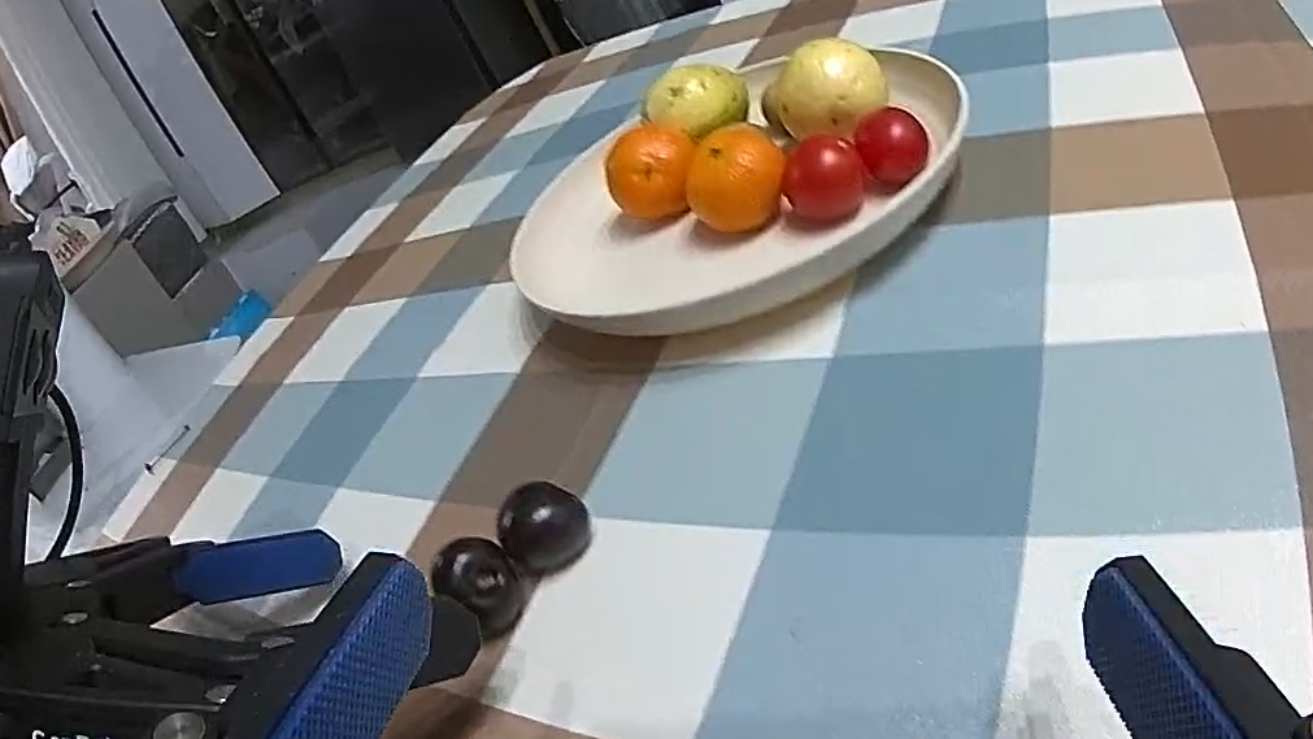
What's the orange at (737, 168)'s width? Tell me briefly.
Probably around 3.7cm.
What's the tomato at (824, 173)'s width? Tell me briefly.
Probably around 3.0cm.
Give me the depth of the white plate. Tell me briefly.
Roughly 35.1cm.
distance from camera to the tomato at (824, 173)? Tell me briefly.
It's roughly 29.3cm from the lens.
